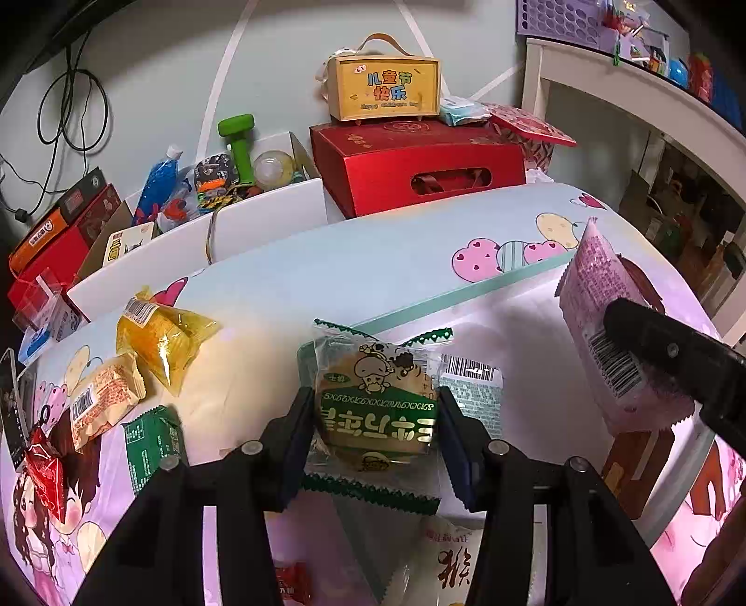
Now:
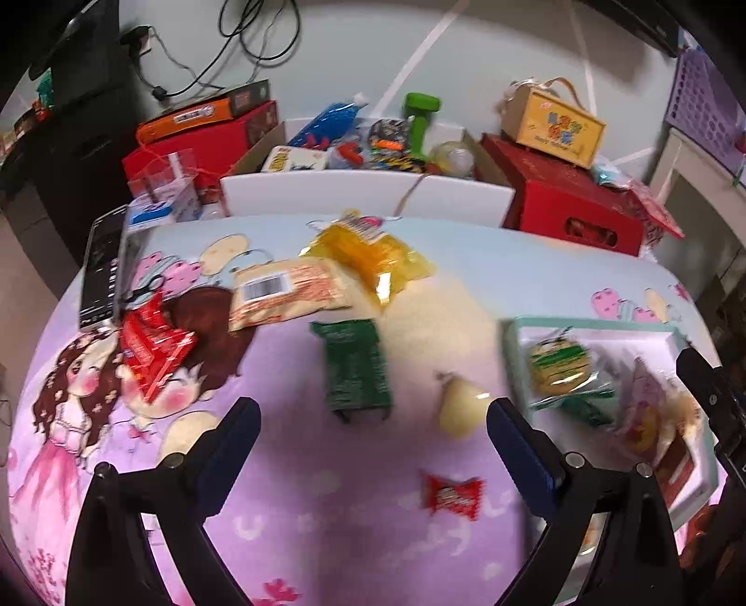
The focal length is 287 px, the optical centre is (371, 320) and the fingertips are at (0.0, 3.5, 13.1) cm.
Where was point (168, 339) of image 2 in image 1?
[48, 468]
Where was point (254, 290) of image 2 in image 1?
[78, 408]
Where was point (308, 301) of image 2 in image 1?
[117, 403]
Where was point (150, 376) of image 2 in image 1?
[52, 502]
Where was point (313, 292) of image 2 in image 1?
[114, 395]
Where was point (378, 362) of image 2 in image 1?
[165, 453]
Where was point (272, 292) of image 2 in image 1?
[87, 406]
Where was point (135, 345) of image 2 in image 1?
[35, 478]
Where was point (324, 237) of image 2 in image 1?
[121, 330]
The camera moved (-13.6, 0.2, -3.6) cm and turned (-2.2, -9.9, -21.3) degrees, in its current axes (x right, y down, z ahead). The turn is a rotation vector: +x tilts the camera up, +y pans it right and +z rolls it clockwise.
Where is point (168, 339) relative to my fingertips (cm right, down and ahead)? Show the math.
Same point in image 1: (48, 468)
Lens distortion: too large to triangulate
Depth by eye: about 18.4 cm
Right of the camera: about -15.9 cm
Down from the camera: about 1.5 cm
Offset = (right, down, depth) - fingertips = (-15.9, 1.5, 18.4) - (0.0, 3.5, 13.1) = (-15.9, -2.0, 5.3) cm
Between the fingers? no
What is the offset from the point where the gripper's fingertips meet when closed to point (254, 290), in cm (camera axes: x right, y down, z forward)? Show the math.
Same point in image 1: (78, 408)
Lens distortion: too large to triangulate
Depth by eye: about 20.8 cm
Right of the camera: about -9.0 cm
Down from the camera: about -2.4 cm
Offset = (right, down, depth) - fingertips = (-9.0, -2.4, 20.8) - (0.0, 3.5, 13.1) = (-9.0, -5.9, 7.7) cm
Between the fingers? no
